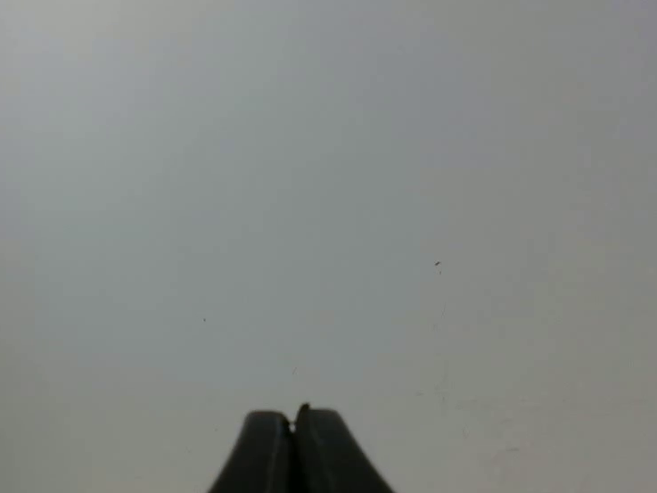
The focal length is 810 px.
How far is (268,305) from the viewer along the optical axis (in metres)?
0.79

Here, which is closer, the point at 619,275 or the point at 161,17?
the point at 619,275

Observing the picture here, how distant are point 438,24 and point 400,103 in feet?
0.23

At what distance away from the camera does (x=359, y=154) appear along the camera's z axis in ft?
2.39

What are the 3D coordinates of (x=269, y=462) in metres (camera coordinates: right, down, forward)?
(-0.007, 0.026, 0.097)

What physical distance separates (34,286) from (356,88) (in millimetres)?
481

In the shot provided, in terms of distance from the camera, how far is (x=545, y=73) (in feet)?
2.13

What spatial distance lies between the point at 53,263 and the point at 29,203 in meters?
0.08

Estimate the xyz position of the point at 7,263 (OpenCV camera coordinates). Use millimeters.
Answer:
(-396, 21, 973)

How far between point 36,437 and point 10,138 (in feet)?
1.21

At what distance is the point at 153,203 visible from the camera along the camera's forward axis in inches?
33.42

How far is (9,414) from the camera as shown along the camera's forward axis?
3.291 ft

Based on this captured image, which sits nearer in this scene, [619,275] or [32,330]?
[619,275]

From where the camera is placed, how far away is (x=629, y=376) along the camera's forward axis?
64.2 cm

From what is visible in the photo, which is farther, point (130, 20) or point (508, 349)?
point (130, 20)

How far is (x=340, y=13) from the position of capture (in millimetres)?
725

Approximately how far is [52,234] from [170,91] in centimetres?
24.3

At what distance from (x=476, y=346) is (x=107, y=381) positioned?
441mm

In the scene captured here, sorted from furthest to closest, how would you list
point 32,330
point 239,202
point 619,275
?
point 32,330 > point 239,202 > point 619,275

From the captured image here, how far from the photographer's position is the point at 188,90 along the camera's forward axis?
2.667 feet

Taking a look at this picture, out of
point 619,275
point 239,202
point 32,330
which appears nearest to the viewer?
point 619,275

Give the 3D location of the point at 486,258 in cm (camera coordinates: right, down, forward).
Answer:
(13.0, 1.1, 68.4)

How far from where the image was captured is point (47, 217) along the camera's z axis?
930 millimetres
